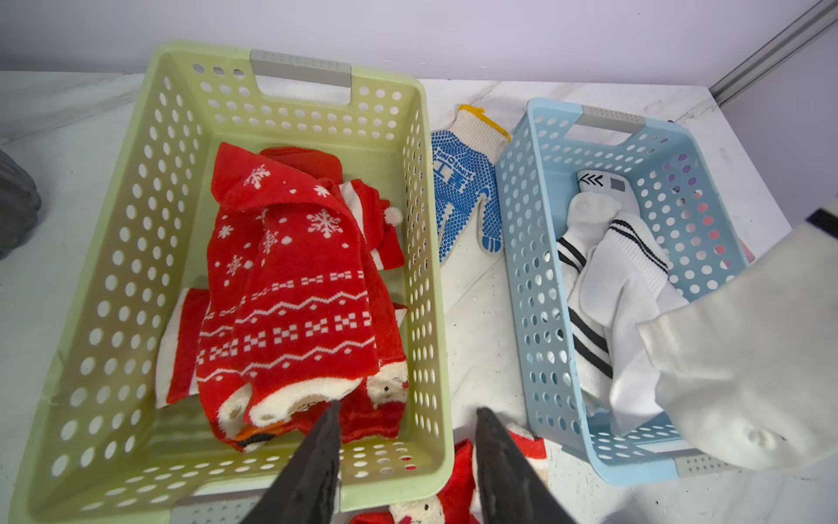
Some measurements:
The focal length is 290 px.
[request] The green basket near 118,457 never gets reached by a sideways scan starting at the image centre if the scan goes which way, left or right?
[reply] right
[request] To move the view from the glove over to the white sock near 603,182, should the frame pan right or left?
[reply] right
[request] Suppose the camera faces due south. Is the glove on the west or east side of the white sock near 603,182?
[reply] east
